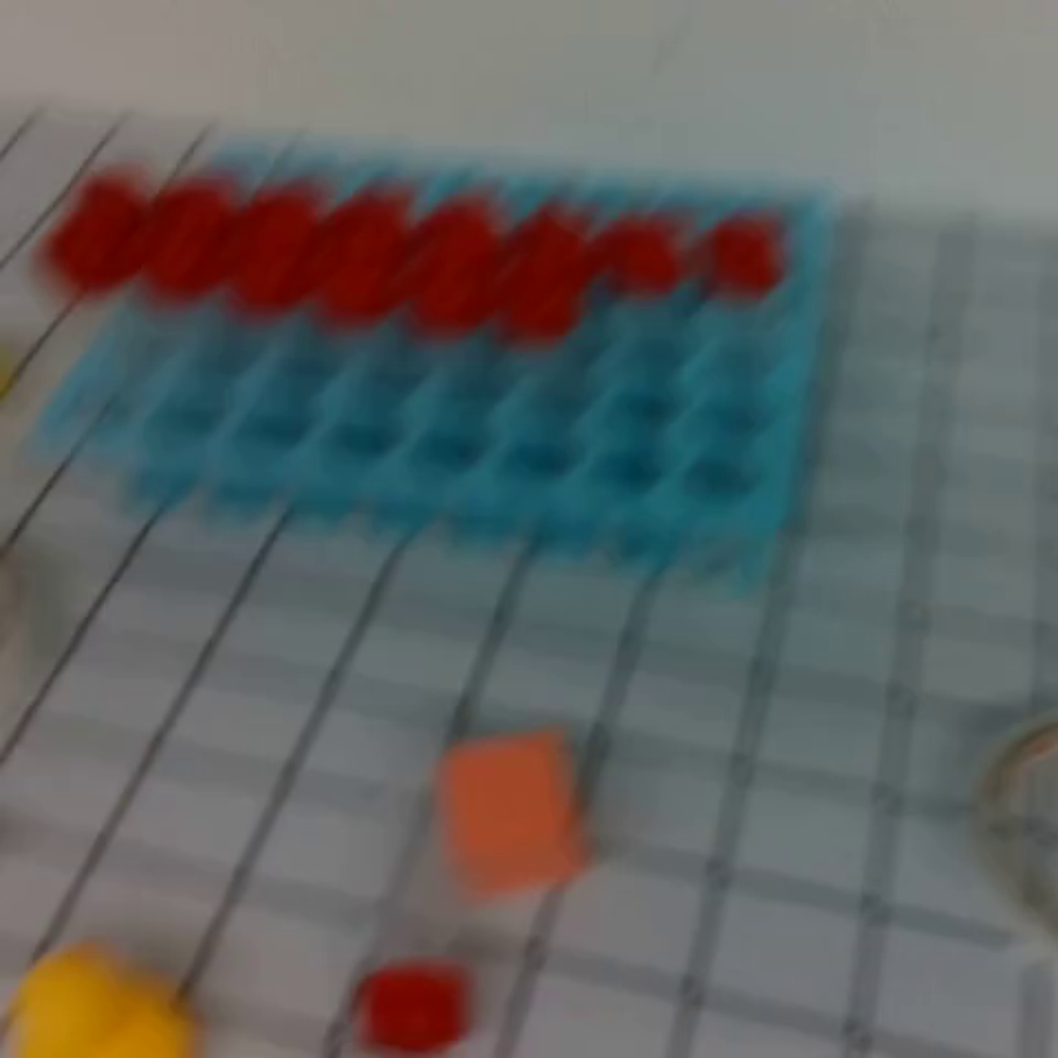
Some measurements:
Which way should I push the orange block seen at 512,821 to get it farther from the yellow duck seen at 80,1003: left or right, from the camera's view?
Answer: right
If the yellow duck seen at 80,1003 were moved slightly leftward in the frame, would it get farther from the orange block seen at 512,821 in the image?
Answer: yes
